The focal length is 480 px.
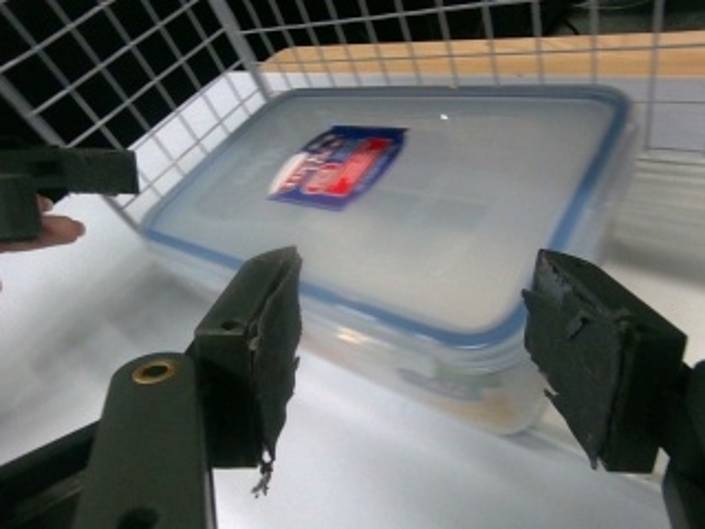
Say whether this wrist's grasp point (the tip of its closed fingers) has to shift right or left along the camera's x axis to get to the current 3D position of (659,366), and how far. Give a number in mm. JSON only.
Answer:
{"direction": "right", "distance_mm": 33}

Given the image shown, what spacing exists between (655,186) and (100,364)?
0.33 m

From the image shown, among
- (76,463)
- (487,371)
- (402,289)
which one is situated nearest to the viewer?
(76,463)

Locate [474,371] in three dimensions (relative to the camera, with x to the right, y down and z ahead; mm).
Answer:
(30, 26, 117)

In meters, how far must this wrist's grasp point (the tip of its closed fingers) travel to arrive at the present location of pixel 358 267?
0.05

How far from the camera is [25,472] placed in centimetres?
6.3

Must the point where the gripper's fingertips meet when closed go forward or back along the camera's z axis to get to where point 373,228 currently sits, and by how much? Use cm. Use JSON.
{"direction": "forward", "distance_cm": 6.5}

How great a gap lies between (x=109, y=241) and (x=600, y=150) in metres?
0.39

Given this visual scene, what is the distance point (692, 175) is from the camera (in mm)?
218

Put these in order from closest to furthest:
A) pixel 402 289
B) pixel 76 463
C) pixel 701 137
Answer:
pixel 76 463
pixel 402 289
pixel 701 137

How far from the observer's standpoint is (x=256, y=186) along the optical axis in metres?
0.22

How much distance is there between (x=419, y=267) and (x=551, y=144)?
72mm

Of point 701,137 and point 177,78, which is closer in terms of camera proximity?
point 701,137

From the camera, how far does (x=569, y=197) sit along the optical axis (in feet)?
0.50

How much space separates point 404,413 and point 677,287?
4.78 inches

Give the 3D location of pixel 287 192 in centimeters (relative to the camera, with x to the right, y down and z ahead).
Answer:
(-2.8, -3.1, 21.1)

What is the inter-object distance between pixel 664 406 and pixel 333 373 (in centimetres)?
17.7

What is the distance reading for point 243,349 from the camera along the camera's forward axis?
7.1 centimetres

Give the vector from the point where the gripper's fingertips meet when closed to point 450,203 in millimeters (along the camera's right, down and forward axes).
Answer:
(23, -28, 60)

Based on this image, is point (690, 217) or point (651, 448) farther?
point (690, 217)

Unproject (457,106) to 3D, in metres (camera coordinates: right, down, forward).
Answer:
(0.047, -0.071, 0.214)

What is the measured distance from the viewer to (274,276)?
89mm

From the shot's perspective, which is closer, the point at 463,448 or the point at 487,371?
the point at 487,371

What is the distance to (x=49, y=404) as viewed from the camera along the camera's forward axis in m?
0.30

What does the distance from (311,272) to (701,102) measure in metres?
0.23

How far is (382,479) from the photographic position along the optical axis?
0.19 metres

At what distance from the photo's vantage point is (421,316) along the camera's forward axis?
14.3cm
